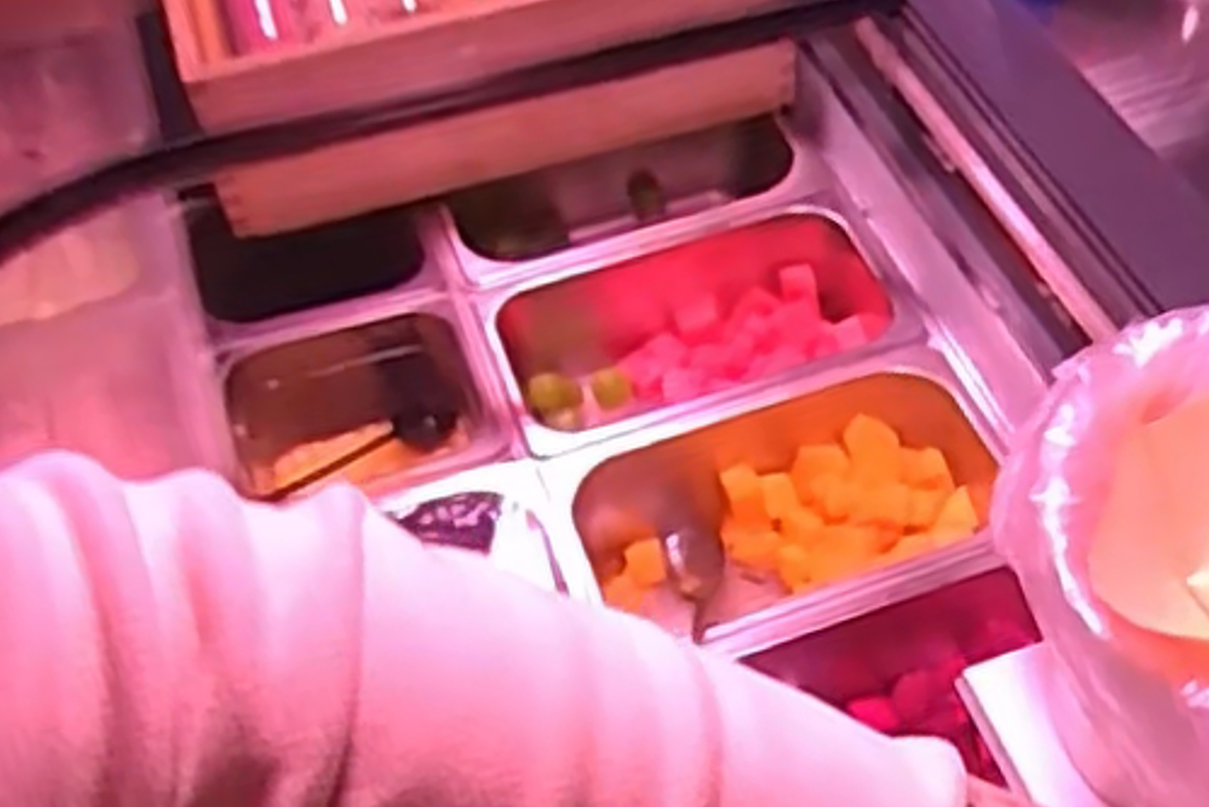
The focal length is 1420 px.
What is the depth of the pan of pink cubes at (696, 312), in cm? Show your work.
Endpoints: (514, 382), (872, 264)
Actual span ≈ 25.4 cm
Apparent span = √((872 − 514)² + (382 − 264)²) = 377 px
Distance = focal length × actual span ÷ apparent span = 1420 × 25.4 ÷ 377 = 95.7 cm
